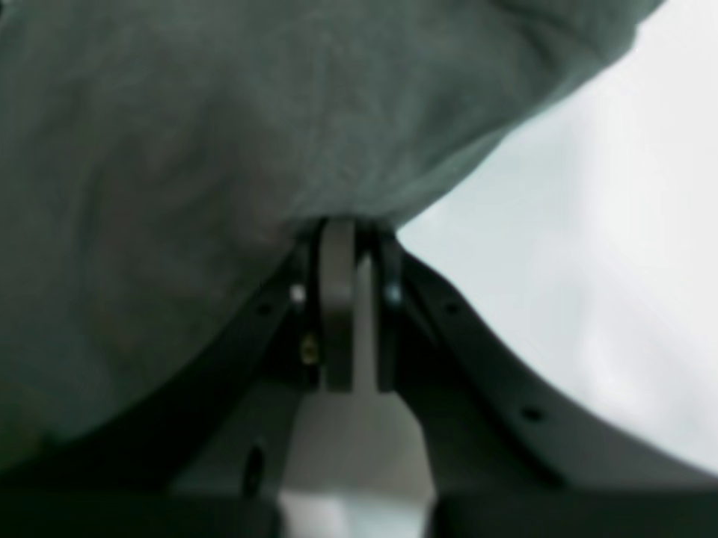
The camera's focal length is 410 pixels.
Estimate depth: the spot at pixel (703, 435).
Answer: 10.8 centimetres
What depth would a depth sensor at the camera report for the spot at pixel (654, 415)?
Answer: 11.1 centimetres
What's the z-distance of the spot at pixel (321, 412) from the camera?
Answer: 13.0 centimetres
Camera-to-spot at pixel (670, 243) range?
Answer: 11.9 centimetres
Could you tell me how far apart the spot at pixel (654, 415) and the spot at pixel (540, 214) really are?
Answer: 6.4 centimetres
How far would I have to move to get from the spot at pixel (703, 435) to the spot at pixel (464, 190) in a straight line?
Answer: 9.3 centimetres
